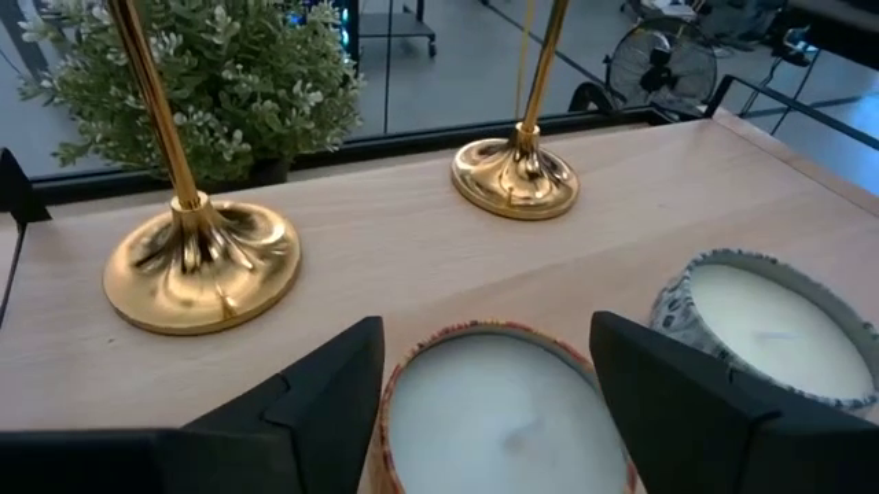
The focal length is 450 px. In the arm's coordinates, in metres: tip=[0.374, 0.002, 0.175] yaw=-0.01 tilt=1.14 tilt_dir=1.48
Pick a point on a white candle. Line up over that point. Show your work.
White candle: at (507, 417)
Where the gripper would land: (475, 351)
Gap right in the picture ≈ 0.007 m
Gap up in the picture ≈ -0.016 m
Picture right, in the arm's axes = (cos(yaw), sin(yaw)) = (cos(-0.01), sin(-0.01)) = (1.000, -0.010)
Picture up, in the arm's axes = (-sin(yaw), cos(yaw)) = (0.010, 1.000)
Move = gap right × picture right + gap up × picture up = 0.007 × (1.000, -0.010) + (-0.016) × (0.010, 1.000) = (0.007, -0.016) m
Goal = tip + move = (0.374, 0.002) + (0.007, -0.016) = (0.381, -0.014) m
Length of the move = √(0.007² + (-0.016)²) = 0.017 m
Lined up before the move (within 0.02 m)? 0.017 < 0.02, so yes
